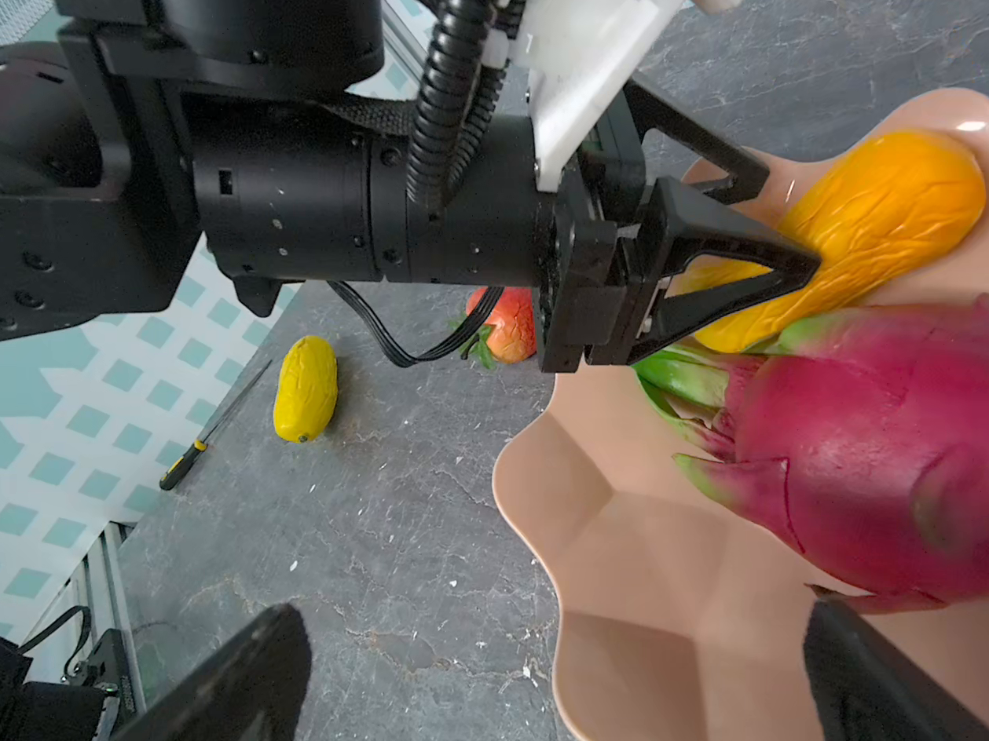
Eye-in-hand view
To hold on to the dragon fruit at x=949, y=447 with a single half-width crop, which side should I cut away, left or right?
Answer:
Left.
If I put my fingers on the left side of the strawberry at x=503, y=343, from the camera's view, are they between the strawberry at x=503, y=343 and the yellow oblong fruit at x=310, y=369?
Answer:
Yes.
Suppose both were swapped for identical balls at the same spots. Which ball would appear tinier, the yellow oblong fruit at x=310, y=369 or the dragon fruit at x=949, y=447?
Answer:
The yellow oblong fruit.
From the camera's view, which side of the yellow oblong fruit at x=310, y=369 faces away from the strawberry at x=503, y=343, right or left, so a sideways reach there won't hit the strawberry at x=503, y=343?
Answer:
Left.
Would the yellow oblong fruit at x=310, y=369 need a longer hook than the dragon fruit at x=949, y=447 to pull it in to the camera?
Answer:
Yes.
